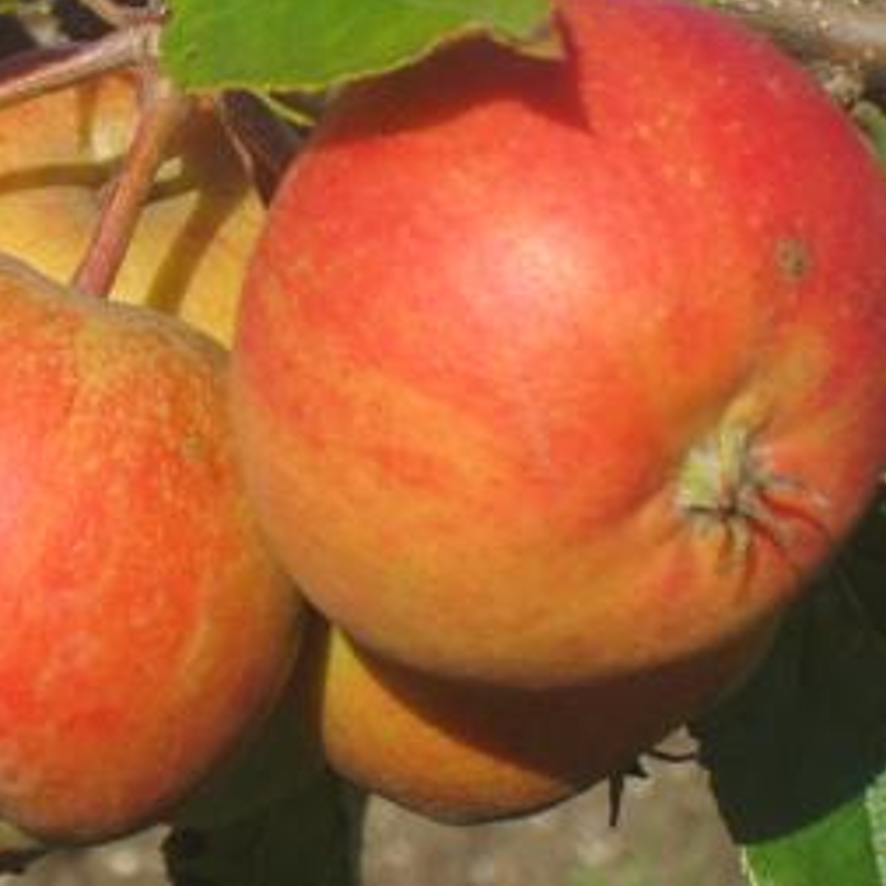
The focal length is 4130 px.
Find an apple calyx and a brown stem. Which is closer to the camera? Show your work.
Apple calyx: pixel (744, 495), depth ≈ 40.7 cm
Brown stem: pixel (1, 92), depth ≈ 45.2 cm
Depths: 40.7 < 45.2
Closer to the camera: apple calyx
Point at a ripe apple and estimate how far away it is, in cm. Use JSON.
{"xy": [576, 348], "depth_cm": 39.6}
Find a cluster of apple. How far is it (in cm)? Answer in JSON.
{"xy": [124, 471], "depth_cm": 42.4}
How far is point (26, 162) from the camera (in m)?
0.487
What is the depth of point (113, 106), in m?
0.496
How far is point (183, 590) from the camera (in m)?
0.425
